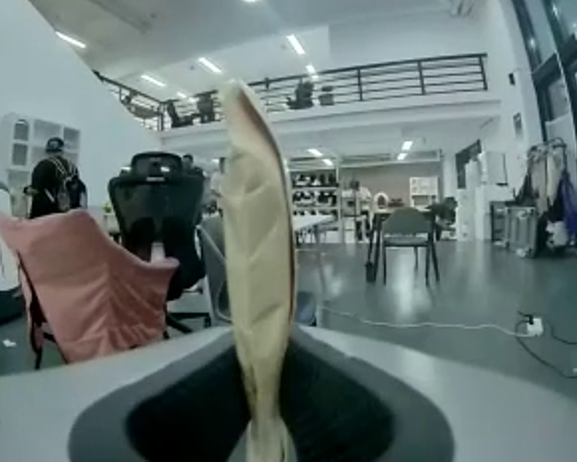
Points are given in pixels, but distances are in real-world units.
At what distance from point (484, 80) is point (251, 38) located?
524.9 centimetres

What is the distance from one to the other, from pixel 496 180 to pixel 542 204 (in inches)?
55.52

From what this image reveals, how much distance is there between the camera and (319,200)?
5910 mm

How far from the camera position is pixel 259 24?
590.0 centimetres

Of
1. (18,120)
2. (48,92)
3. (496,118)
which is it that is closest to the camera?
(18,120)

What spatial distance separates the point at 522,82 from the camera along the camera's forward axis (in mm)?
3658

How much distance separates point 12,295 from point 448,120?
6562mm

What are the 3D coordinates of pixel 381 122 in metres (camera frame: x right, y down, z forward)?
(1.764, -1.994, 5.275)

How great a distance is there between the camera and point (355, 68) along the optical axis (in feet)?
17.770

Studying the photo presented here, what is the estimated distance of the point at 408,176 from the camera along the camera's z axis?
6833mm

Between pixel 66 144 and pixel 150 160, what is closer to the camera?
pixel 150 160

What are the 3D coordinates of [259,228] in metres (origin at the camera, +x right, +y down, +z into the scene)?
(-0.009, -0.001, 0.092)

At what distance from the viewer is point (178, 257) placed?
65.98 inches

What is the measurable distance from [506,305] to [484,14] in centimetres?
527.7

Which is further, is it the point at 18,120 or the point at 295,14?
the point at 295,14

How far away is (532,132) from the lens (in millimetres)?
3717

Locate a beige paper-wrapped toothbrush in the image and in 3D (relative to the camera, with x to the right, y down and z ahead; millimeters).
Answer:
(253, 253), at (-11, 7, 93)

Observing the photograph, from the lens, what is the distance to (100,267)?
0.998 metres
